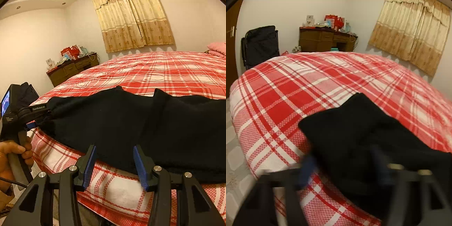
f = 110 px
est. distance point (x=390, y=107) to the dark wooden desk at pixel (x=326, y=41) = 177.4 cm
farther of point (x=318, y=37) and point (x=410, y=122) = Point (x=318, y=37)
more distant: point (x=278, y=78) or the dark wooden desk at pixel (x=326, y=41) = The dark wooden desk at pixel (x=326, y=41)
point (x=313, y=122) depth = 11.0 cm
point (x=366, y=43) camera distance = 200.1 cm
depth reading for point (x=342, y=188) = 8.3 cm
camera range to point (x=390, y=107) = 21.7 cm
